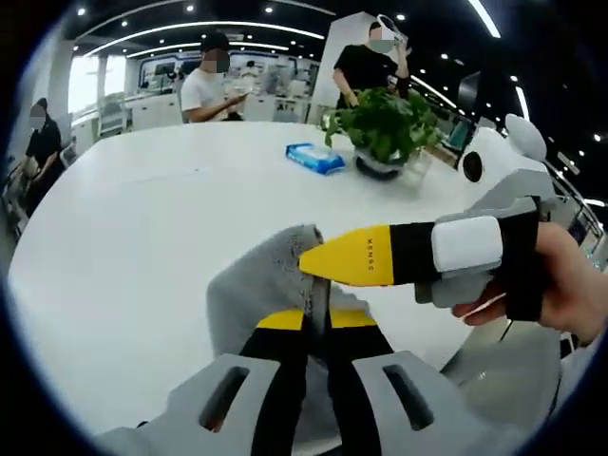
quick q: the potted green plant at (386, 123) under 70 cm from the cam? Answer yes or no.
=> Yes
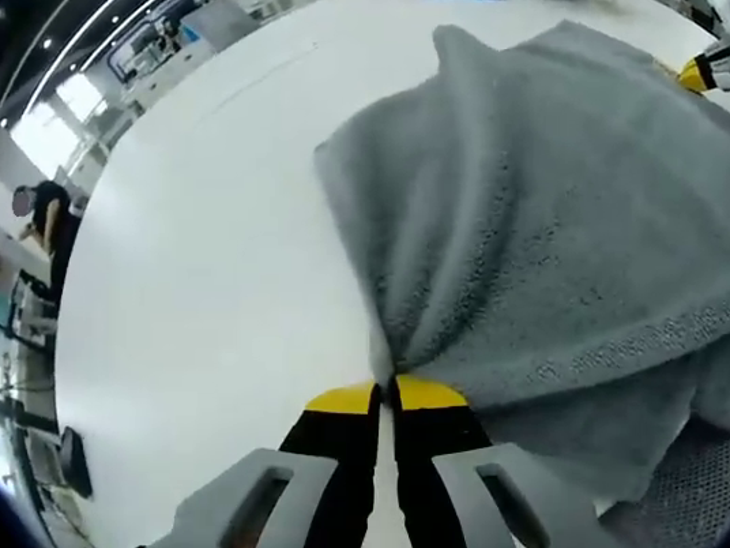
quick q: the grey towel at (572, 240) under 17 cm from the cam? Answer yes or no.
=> Yes
